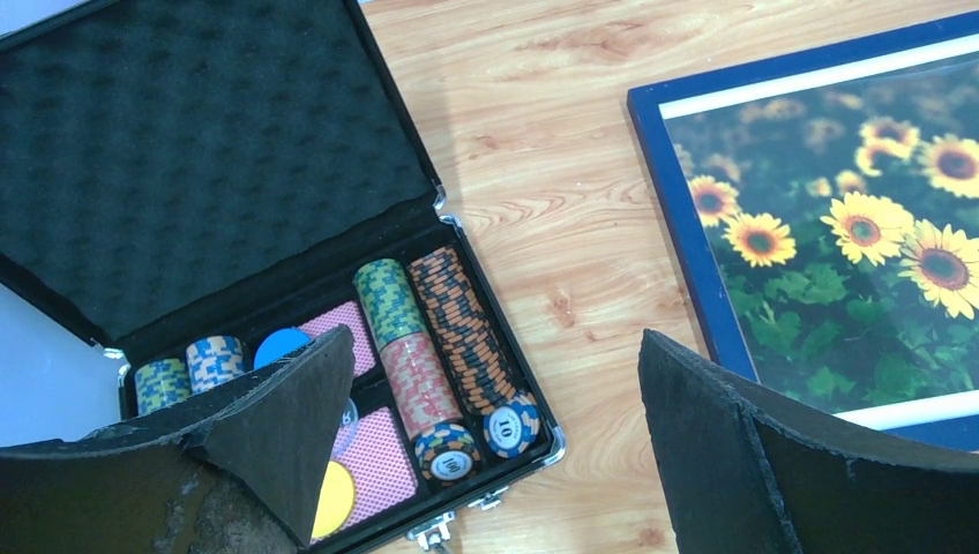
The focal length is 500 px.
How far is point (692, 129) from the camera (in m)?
0.431
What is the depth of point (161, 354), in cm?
39.5
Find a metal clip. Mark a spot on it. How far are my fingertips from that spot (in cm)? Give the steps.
Where the fingertips would meet: at (493, 340), depth ≈ 14.9 cm
Metal clip: at (430, 533), depth ≈ 32.2 cm
Ahead = object depth − fingertip depth = 32.2 − 14.9 = 17.3 cm
Right of the fingertips ≈ -4.3 cm
Down from the fingertips ≈ 14.6 cm
Total distance = √(ahead² + right² + down²) = √(17.3² + (-4.3)² + 14.6²) = 23.0 cm
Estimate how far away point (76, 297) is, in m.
0.365
